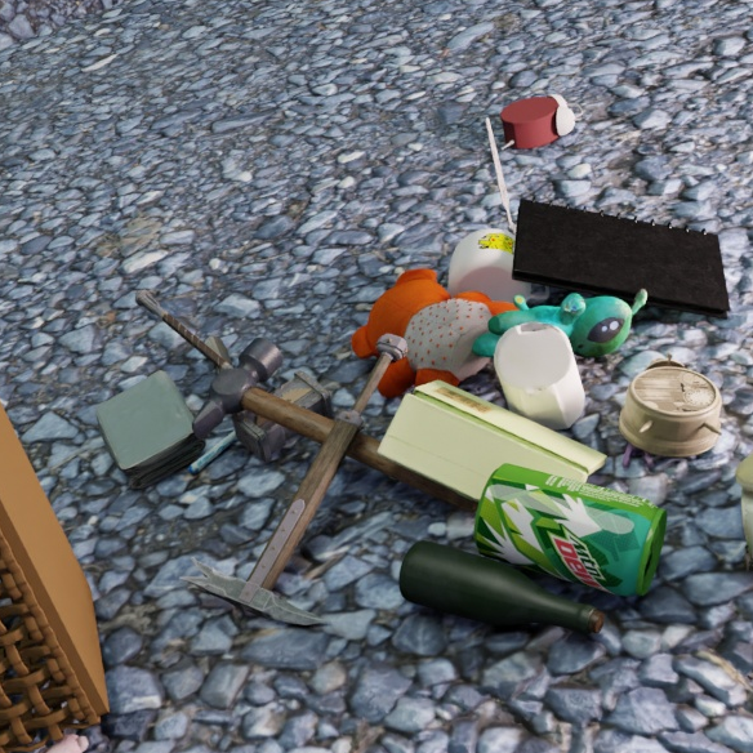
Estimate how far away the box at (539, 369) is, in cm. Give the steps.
Edge pixels: (540, 322), (540, 423)
True size ≈ 9.7 cm
Apparent size = 423 − 322 = 101 px
Focal length ≈ 1180 px
Distance from the camera = focal length × true size / apparent size = 1180 × 9.7 / 101 = 113.3 cm
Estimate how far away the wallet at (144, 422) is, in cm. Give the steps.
Edge pixels: (126, 389), (173, 473)
True size ≈ 10.7 cm
Apparent size = √((173 − 126)² + (473 − 389)²) = 96 px
Distance from the camera = focal length × true size / apparent size = 1180 × 10.7 / 96 = 131.5 cm
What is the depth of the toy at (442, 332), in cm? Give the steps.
Edge pixels: (436, 273), (381, 393)
True size ≈ 14.3 cm
Apparent size = √((436 − 381)² + (393 − 273)²) = 132 px
Distance from the camera = focal length × true size / apparent size = 1180 × 14.3 / 132 = 127.8 cm
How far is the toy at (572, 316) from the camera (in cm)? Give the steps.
Edge pixels: (478, 337), (631, 329)
True size ≈ 15.7 cm
Apparent size = √((631 − 478)² + (337 − 329)²) = 153 px
Distance from the camera = focal length × true size / apparent size = 1180 × 15.7 / 153 = 121.1 cm
